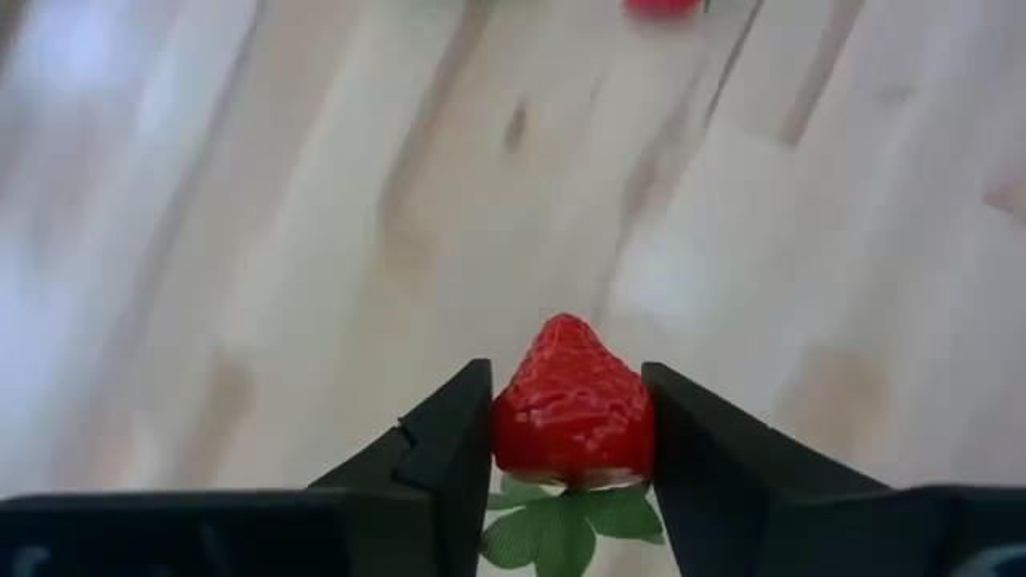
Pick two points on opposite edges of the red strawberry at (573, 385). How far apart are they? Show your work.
True size ≈ 3.4 cm
Endpoints: (573, 318), (573, 486)
Size in the image = 486 - 318 = 168 px
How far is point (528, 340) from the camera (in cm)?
25.3
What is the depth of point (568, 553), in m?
0.095
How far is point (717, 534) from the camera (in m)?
0.070
